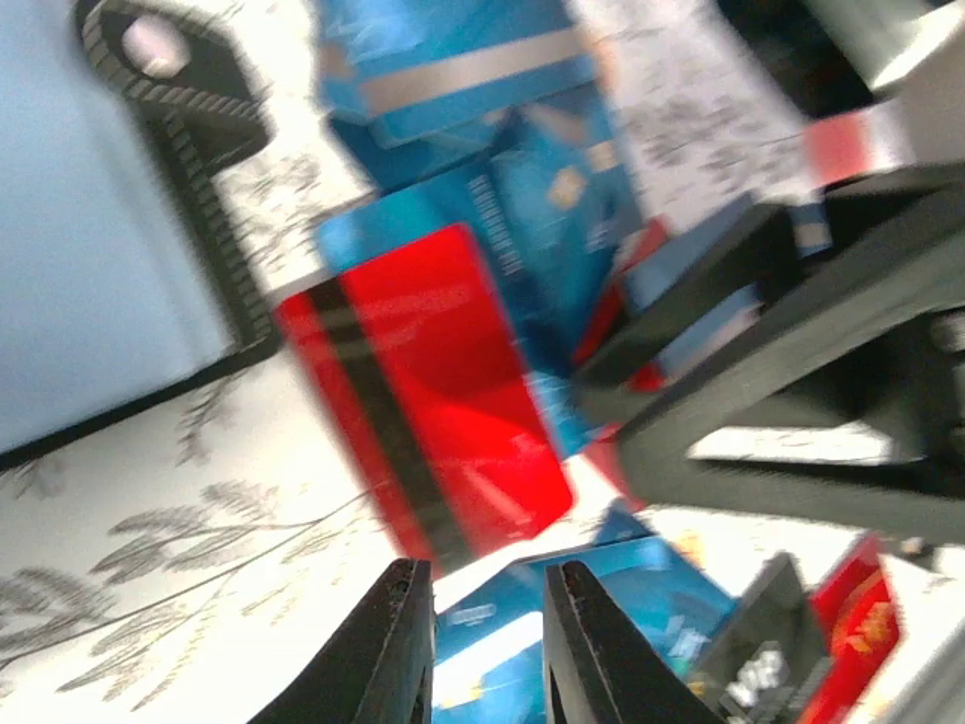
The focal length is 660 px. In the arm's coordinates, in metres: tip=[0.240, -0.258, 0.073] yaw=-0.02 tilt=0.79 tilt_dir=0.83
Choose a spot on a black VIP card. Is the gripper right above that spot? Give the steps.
Black VIP card: pixel (762, 664)
Spot straight below the gripper: (331, 541)
Offset right in the image ≈ 0.156 m
Offset up in the image ≈ -0.056 m
Image right, in the arm's axes = (cos(yaw), sin(yaw)) = (cos(-0.02), sin(-0.02)) = (1.000, -0.020)
Image up, in the arm's axes = (-sin(yaw), cos(yaw)) = (0.020, 1.000)
Move = offset right * image right + offset up * image up = 0.156 * (1.000, -0.020) + (-0.056) * (0.020, 1.000) = (0.155, -0.059) m
New position = tip + move = (0.240, -0.258) + (0.155, -0.059) = (0.395, -0.317) m
Length of the move = sqrt(0.155^2 + (-0.059)^2) = 0.166 m
Lined up (within 0.02 m)? 0.166 >= 0.02, so no
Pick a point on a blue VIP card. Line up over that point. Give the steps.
Blue VIP card: pixel (430, 64)
Spot straight below the gripper: (331, 541)
Offset right in the image ≈ 0.023 m
Offset up in the image ≈ 0.122 m
Image right, in the arm's axes = (cos(yaw), sin(yaw)) = (cos(-0.02), sin(-0.02)) = (1.000, -0.020)
Image up, in the arm's axes = (-sin(yaw), cos(yaw)) = (0.020, 1.000)
Move = offset right * image right + offset up * image up = 0.023 * (1.000, -0.020) + 0.122 * (0.020, 1.000) = (0.025, 0.122) m
New position = tip + move = (0.240, -0.258) + (0.025, 0.122) = (0.265, -0.136) m
Length of the move = sqrt(0.025^2 + 0.122^2) = 0.125 m
Lined up before moving (within 0.02 m)? 0.125 >= 0.02, so no
